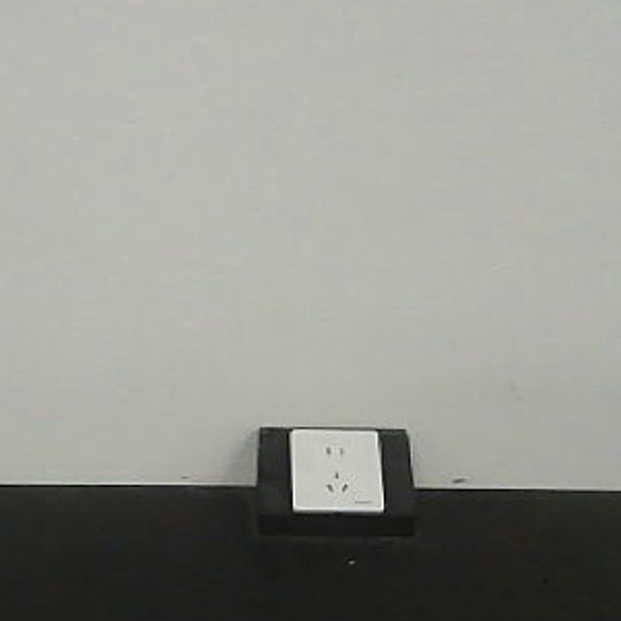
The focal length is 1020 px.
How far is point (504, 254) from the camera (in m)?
0.92
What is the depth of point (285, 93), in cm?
86.7
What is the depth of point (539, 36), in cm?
85.4
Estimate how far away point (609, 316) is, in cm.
95.4
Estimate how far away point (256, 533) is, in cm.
96.0
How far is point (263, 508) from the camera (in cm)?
96.5
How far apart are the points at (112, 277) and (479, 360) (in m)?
0.35
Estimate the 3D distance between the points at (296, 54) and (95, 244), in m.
0.24
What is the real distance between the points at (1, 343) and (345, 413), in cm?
33.8
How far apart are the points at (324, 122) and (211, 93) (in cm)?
10.1
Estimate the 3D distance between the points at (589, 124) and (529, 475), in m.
0.34
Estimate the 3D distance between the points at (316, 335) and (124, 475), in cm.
24.2
